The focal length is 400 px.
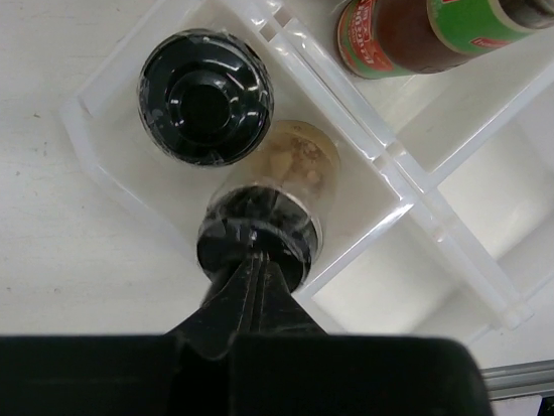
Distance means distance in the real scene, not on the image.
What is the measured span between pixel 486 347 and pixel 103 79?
1.314 feet

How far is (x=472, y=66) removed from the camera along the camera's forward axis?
282mm

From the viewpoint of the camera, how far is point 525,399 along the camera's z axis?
1.349ft

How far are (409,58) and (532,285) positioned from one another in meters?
0.234

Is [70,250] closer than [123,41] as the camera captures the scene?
No

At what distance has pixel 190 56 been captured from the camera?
0.507ft

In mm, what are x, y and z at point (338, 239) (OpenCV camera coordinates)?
(37, 19, 236)

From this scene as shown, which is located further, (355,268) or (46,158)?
(355,268)

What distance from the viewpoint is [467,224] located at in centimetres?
33.3

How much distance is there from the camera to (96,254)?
0.297 meters

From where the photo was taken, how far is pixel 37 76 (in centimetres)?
25.5

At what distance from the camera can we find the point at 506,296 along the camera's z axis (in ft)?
0.872

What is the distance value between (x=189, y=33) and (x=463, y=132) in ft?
0.520

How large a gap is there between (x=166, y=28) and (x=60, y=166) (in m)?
0.126

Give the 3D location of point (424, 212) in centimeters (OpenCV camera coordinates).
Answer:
(8.8, 0.3, 23.6)

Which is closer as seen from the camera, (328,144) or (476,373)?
(476,373)

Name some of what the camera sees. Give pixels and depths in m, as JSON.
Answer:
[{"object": "pale black-capped bottle", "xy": [288, 180], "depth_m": 0.173}]

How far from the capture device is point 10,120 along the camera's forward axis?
0.260 metres
